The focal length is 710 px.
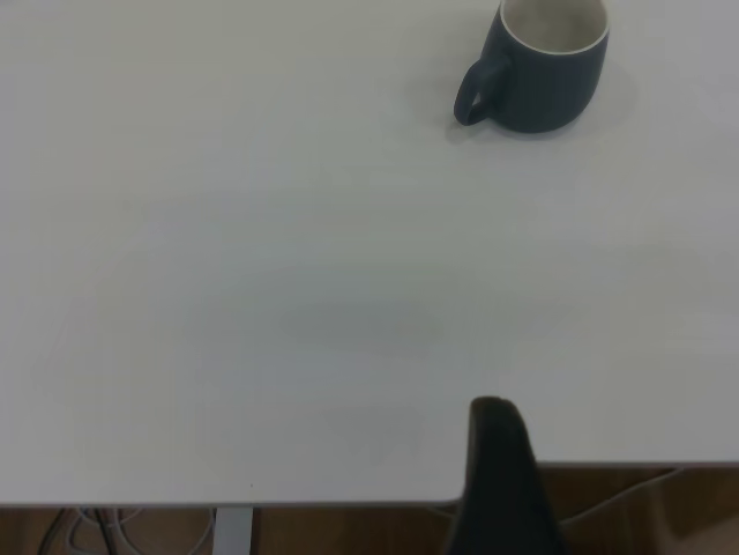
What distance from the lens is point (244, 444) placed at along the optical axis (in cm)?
45.7

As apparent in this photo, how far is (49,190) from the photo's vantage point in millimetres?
532

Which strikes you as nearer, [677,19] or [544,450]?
[544,450]

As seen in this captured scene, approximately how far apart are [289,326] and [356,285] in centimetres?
5.6

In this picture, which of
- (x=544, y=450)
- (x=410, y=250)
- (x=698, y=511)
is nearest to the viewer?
(x=544, y=450)

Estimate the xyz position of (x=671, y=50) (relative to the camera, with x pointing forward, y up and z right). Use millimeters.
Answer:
(584, 193, 240)

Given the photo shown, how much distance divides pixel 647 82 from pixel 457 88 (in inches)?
5.95

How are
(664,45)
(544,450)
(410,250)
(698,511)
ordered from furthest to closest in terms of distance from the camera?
(698,511) > (664,45) > (410,250) > (544,450)

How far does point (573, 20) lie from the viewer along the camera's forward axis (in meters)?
0.534

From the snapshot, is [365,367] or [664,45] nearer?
[365,367]

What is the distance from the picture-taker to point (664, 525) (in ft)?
4.466

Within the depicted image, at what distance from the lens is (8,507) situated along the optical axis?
44.7 cm

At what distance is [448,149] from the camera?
1.789 ft

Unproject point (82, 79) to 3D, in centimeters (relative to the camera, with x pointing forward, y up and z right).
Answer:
(57.2, 16.6, -23.6)

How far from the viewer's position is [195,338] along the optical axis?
48.5 cm

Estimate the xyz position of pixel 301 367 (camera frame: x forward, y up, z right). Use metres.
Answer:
(0.477, -0.055, -0.051)

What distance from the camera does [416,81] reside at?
571mm

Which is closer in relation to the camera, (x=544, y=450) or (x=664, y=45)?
(x=544, y=450)

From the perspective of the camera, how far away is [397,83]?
1.869 ft

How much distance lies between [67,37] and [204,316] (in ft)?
0.922

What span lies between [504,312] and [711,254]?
0.157 metres

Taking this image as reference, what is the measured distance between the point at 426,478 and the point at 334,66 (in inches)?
13.11

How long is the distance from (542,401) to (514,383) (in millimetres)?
21
